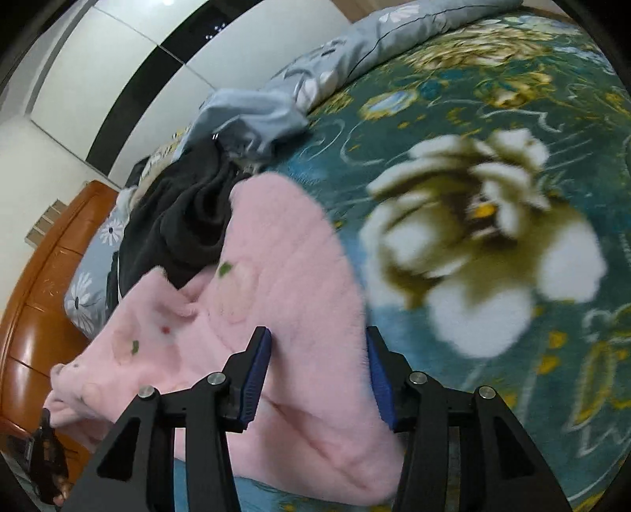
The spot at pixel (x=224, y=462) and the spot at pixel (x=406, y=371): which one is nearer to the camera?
spot at pixel (x=224, y=462)
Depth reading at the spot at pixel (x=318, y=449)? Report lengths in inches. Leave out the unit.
3.7
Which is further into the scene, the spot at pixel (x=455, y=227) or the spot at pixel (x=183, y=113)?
spot at pixel (x=183, y=113)
